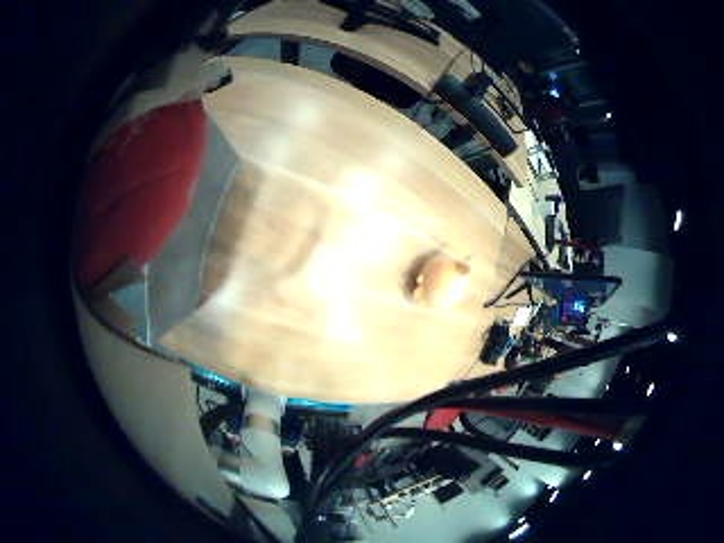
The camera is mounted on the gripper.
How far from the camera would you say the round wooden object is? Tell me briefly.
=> Around 0.324 m.
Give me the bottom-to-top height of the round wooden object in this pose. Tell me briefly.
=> Its top is 0.100 m up.
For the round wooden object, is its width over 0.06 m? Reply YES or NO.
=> YES
